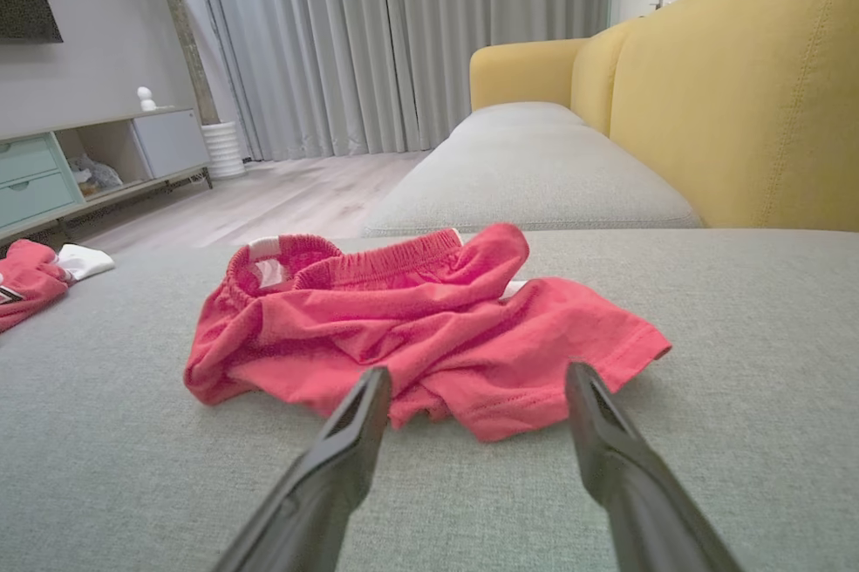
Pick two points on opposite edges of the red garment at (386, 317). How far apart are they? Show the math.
Physical size: about 26.1 cm
Endpoints: (209, 295), (665, 354)
Apparent size = sqrt((665 - 209)^2 + (354 - 295)^2) = 460 px
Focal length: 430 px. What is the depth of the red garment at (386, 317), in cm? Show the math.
Distance = focal length * physical size / apparent size = 430 * 26.1 / 460 = 24.4 cm
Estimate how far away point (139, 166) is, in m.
2.344
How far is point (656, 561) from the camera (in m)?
0.063
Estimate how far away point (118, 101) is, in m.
2.466
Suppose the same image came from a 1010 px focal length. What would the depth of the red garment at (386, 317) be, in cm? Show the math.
Distance = focal length * physical size / apparent size = 1010 * 26.1 / 460 = 57.3 cm
